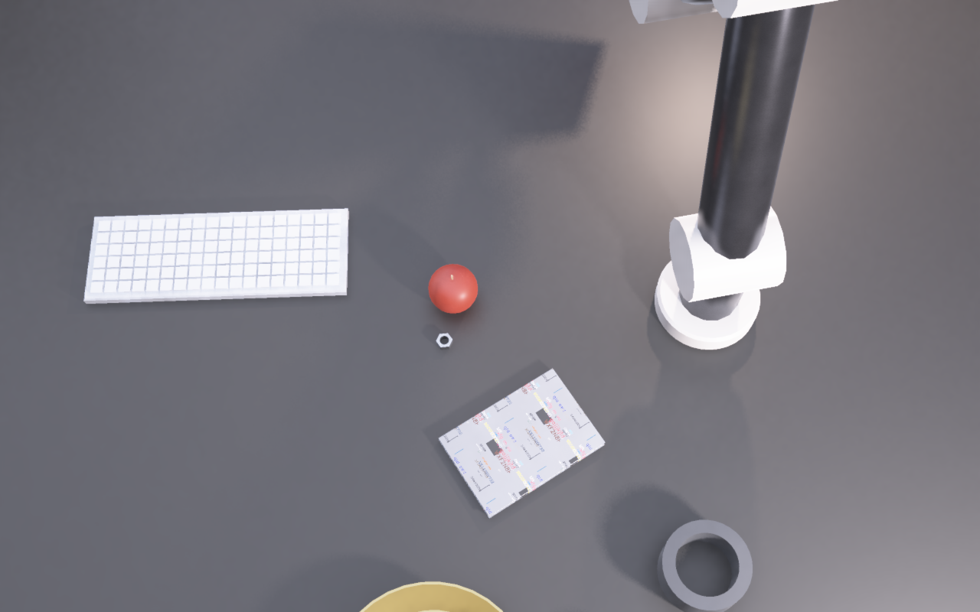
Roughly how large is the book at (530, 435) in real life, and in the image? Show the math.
Real size ~ 17.7 cm
Opposite edges: (463, 478), (578, 405)
Size in the image = sqrt((578 - 463)**2 + (478 - 405)**2) = 136 px
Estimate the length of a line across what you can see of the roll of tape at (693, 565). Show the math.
Real size ~ 11.2 cm
Opposite edges: (658, 565), (752, 565)
Size in the image = 752 - 658 = 94 px
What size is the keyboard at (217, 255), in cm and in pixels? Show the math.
Real size ~ 35.6 cm
Opposite edges: (89, 260), (347, 251)
Size in the image = sqrt((347 - 89)**2 + (260 - 251)**2) = 258 px
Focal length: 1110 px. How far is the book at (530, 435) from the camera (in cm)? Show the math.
Distance from the camera = focal length * real size / size in the image = 1110 * 17.7 / 136 = 144.5 cm
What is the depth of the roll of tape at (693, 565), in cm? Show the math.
Distance from the camera = focal length * real size / size in the image = 1110 * 11.2 / 94 = 132.3 cm
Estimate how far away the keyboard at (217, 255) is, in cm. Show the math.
Distance from the camera = focal length * real size / size in the image = 1110 * 35.6 / 258 = 153.2 cm
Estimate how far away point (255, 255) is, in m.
1.53
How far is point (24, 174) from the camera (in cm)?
160.6
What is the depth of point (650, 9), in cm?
122.0
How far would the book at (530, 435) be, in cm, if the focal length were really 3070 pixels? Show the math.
Distance from the camera = focal length * real size / size in the image = 3070 * 17.7 / 136 = 399.6 cm
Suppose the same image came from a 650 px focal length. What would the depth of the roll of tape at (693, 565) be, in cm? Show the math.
Distance from the camera = focal length * real size / size in the image = 650 * 11.2 / 94 = 77.4 cm
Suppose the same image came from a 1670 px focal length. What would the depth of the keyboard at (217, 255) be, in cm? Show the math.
Distance from the camera = focal length * real size / size in the image = 1670 * 35.6 / 258 = 230.4 cm
